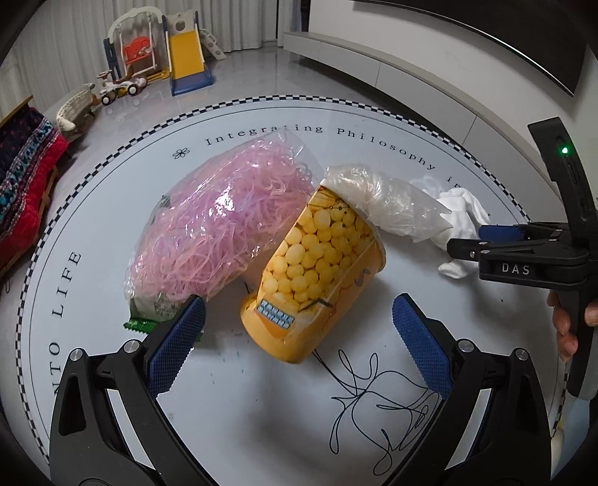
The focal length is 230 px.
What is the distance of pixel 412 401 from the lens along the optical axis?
124mm

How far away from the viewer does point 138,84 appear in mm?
1515

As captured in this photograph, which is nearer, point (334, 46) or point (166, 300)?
point (166, 300)

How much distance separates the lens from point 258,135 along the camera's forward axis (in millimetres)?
285

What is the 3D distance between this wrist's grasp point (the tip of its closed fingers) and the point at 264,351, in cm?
5.2

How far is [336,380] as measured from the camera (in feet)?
0.445

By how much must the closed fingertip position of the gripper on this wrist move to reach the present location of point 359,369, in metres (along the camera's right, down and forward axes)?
(0.041, 0.058, 0.009)

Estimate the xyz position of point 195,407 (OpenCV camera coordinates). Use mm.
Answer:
(-73, 118, 116)

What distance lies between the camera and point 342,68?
1.284 m

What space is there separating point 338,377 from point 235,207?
0.420ft

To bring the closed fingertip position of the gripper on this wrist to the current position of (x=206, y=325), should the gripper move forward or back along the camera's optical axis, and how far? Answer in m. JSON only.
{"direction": "forward", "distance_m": 0.021}

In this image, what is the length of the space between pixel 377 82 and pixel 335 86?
527 millimetres

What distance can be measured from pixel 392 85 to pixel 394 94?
0.056m

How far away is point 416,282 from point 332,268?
0.376 feet

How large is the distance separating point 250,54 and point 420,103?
99.42 inches

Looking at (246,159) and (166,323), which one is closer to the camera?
(166,323)

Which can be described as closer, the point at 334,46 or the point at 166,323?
the point at 166,323

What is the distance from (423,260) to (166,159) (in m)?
0.322

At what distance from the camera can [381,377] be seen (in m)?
0.136

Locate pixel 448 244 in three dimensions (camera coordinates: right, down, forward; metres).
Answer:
(0.133, 0.006, 0.178)

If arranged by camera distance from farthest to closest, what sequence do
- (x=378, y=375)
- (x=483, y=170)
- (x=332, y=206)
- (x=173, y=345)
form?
(x=483, y=170) → (x=378, y=375) → (x=332, y=206) → (x=173, y=345)

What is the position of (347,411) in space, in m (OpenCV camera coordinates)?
(0.032, 0.118, 0.123)

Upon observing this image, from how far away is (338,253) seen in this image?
0.107m

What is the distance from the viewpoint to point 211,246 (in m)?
0.104

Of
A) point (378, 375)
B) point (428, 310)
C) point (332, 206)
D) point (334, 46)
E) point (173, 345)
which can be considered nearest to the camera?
point (173, 345)

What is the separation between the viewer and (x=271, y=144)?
4.81 inches

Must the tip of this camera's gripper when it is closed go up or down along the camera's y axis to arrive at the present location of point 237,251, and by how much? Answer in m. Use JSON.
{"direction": "up", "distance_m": 0.029}
